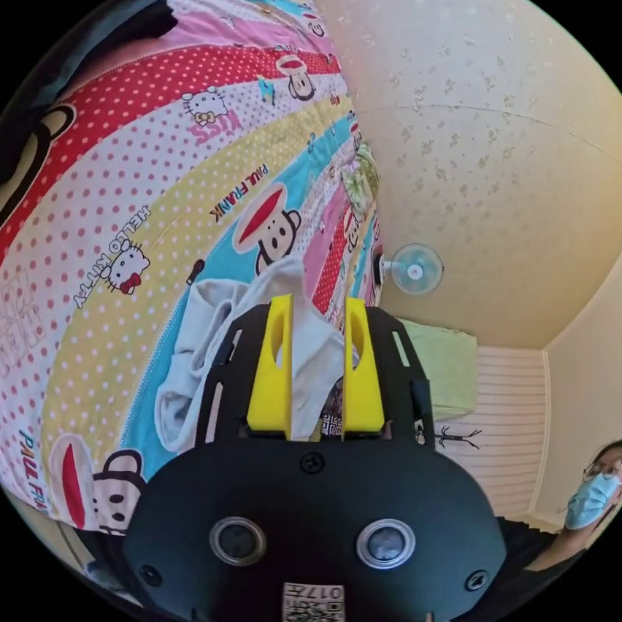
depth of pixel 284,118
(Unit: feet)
1.1 ft.

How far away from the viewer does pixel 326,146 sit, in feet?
1.7 ft.

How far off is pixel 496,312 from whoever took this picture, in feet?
4.5 ft.

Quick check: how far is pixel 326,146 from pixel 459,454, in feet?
8.2 ft.

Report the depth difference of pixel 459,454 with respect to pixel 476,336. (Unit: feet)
-1.3 ft.

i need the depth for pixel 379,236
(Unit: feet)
4.2 ft.

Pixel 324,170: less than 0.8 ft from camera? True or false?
False.

